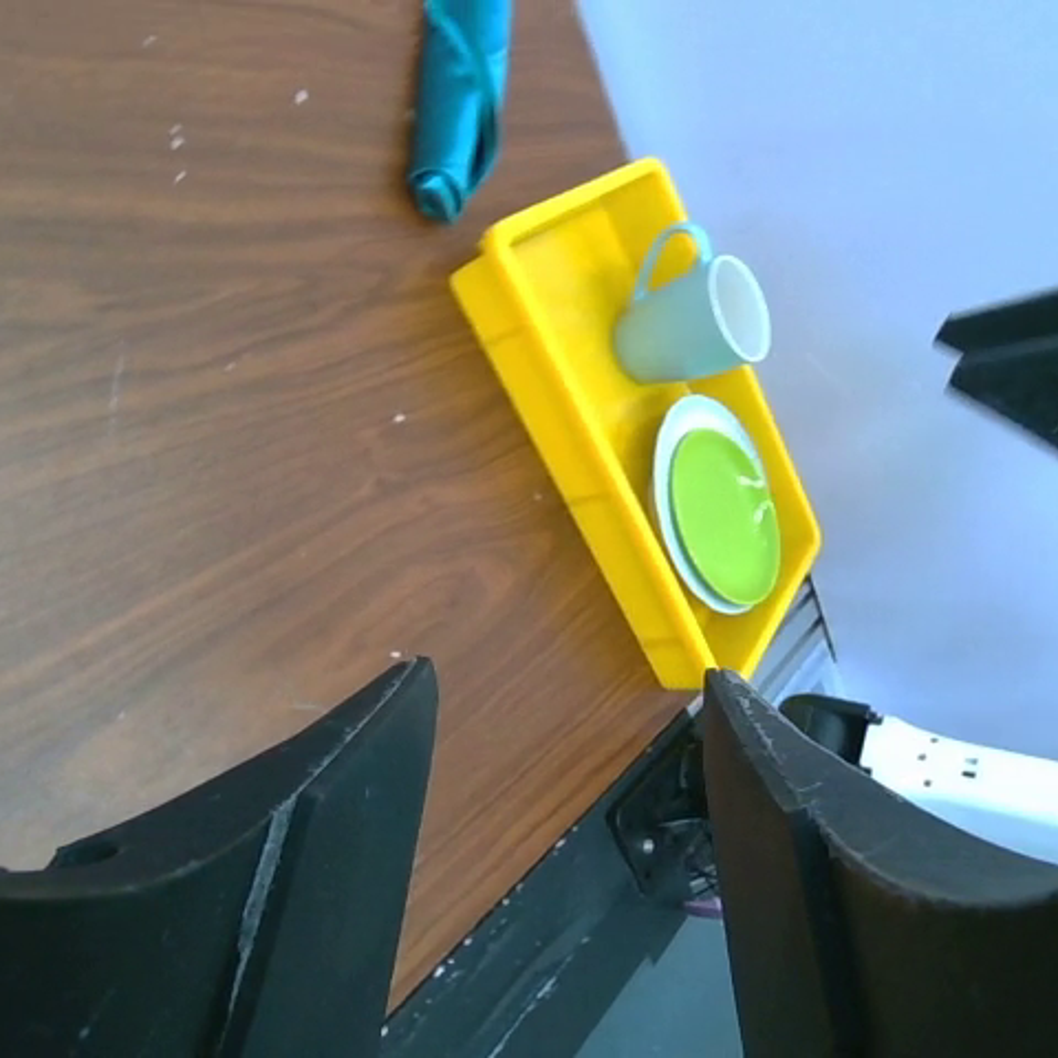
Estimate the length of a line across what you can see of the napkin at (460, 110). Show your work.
Real size ≈ 6.0 cm
Edge pixels: (412, 107), (500, 114)
Apparent size = √((500 − 412)² + (114 − 107)²) = 88 px
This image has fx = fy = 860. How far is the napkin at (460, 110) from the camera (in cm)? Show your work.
Distance = focal length × real size ÷ apparent size = 860 × 6.0 ÷ 88 = 58.6 cm
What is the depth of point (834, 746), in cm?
56.1
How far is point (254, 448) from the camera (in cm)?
43.6
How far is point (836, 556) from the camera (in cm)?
86.7
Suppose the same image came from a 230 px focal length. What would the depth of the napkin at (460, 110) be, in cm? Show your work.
Distance = focal length × real size ÷ apparent size = 230 × 6.0 ÷ 88 = 15.7 cm
